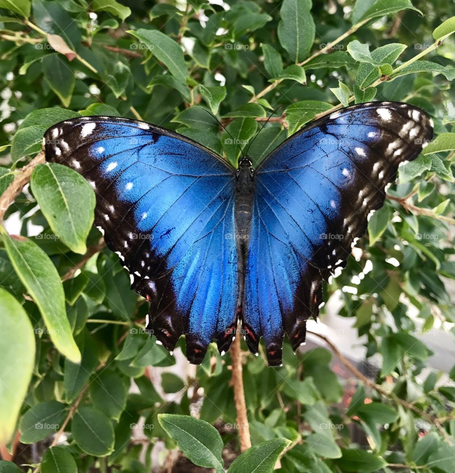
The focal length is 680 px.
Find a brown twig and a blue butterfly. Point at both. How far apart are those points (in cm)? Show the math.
Brown twig: at (240, 394), depth: about 21.0 cm
Blue butterfly: at (238, 216), depth: about 22.6 cm
Difference across the image: about 5.6 cm
Depth difference = 22.6 - 21.0 = 1.6 cm
Distance = sqrt(difference across the image^2 + depth difference^2) = sqrt(5.6^2 + 1.6^2) = 5.8 cm
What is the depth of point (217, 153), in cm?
20.8
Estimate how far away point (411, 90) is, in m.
0.232
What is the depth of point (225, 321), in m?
0.214
